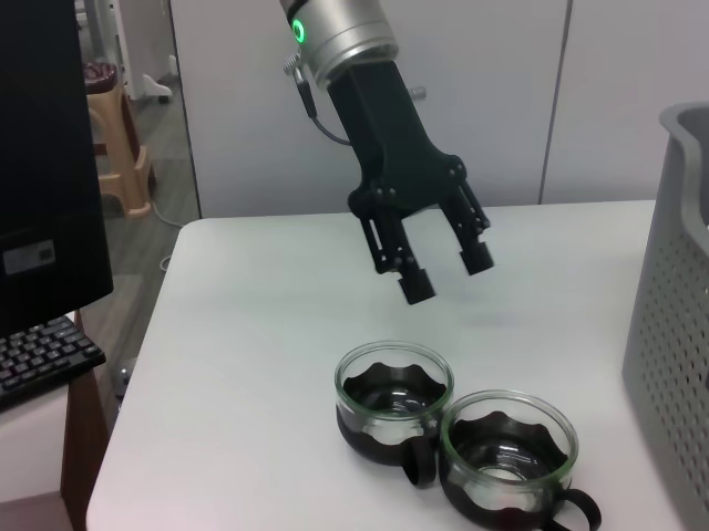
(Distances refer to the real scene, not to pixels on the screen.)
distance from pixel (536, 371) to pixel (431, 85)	13.2 inches
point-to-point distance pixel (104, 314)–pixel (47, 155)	50.0 inches
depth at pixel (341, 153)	28.7 inches
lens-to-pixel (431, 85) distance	27.2 inches
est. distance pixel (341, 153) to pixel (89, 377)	17.6 inches
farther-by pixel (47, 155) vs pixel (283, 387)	6.6 inches
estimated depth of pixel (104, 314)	72.1 inches
